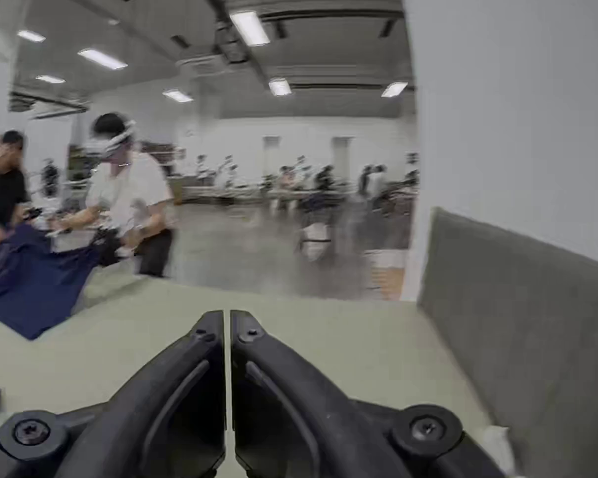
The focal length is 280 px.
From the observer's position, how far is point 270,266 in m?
3.168

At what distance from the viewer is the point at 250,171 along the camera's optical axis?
306.86 inches

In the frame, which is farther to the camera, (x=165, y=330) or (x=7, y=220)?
(x=7, y=220)

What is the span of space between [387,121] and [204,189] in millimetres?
5798

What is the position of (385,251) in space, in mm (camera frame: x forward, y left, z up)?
(3785, -1181, -187)

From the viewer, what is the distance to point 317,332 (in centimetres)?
89.0

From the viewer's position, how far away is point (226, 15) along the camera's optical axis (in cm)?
345.1

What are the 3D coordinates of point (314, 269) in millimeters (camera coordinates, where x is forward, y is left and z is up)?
(3107, -173, -339)

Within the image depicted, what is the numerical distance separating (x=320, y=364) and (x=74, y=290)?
0.880 meters

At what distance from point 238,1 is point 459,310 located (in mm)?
6706

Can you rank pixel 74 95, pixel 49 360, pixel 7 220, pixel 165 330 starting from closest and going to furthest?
pixel 49 360 < pixel 165 330 < pixel 7 220 < pixel 74 95

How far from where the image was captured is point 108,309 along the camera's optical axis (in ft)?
2.679

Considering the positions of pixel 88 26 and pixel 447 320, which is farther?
pixel 88 26

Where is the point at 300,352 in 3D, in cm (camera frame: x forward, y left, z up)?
(78.1, -1.7, -32.3)

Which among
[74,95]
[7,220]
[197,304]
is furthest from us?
[74,95]

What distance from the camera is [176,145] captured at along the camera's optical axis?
7.613m

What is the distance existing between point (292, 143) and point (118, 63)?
506.2 centimetres

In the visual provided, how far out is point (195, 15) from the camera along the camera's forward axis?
16.635ft

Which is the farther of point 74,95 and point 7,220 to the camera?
point 74,95

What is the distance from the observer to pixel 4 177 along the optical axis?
113.8 centimetres

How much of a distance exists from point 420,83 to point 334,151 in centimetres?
672.4

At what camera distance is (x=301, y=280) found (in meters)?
2.796

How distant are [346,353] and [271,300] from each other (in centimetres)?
41.3
